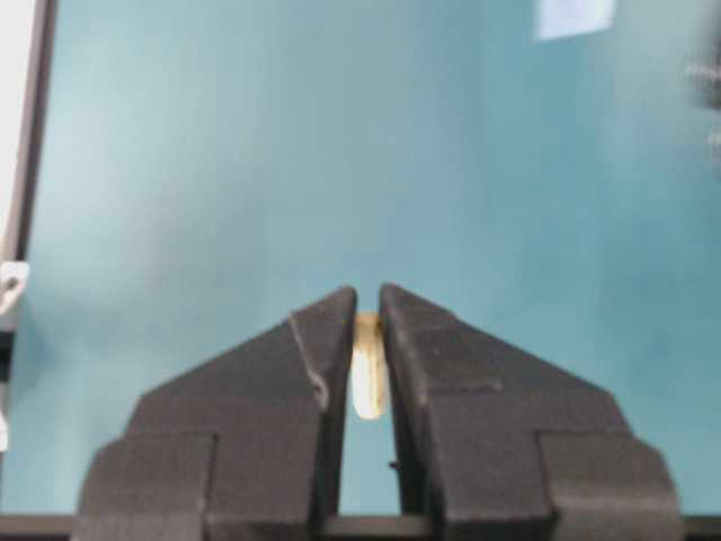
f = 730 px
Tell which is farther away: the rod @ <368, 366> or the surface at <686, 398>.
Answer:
the surface at <686, 398>
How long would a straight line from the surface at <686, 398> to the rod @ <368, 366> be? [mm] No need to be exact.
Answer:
151 millimeters
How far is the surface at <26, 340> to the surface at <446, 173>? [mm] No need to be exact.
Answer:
176 millimeters
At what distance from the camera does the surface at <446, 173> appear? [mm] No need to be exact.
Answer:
272 millimeters
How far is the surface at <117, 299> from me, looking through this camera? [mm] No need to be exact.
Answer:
285 millimeters
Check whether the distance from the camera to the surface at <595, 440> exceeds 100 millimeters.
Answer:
no
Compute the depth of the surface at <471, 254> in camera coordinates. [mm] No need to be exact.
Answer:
266 millimeters
